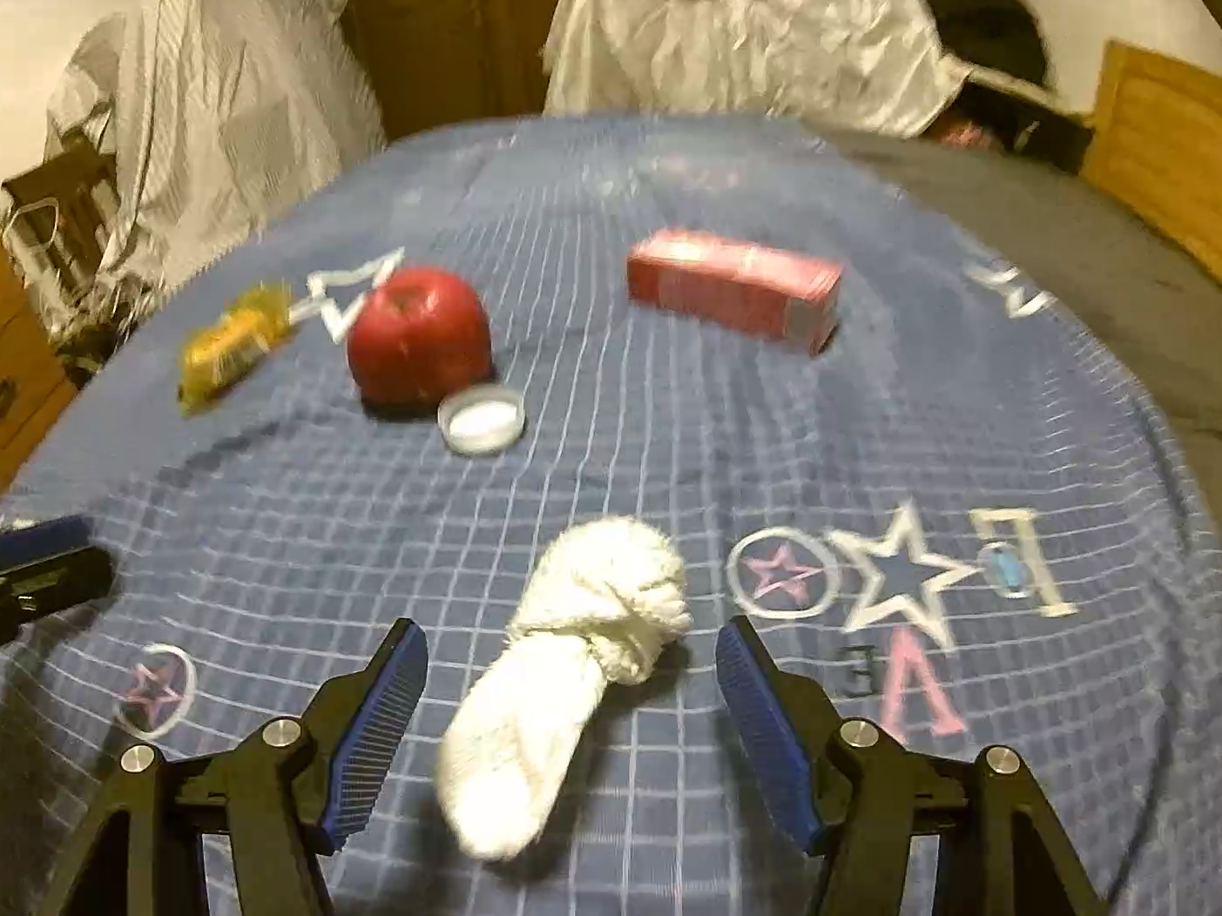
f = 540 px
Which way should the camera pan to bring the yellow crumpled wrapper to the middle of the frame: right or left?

Left

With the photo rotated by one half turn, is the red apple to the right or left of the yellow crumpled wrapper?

Left

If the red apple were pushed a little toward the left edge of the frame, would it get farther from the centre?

Yes

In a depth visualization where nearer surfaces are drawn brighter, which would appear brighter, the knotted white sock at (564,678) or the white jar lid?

The knotted white sock

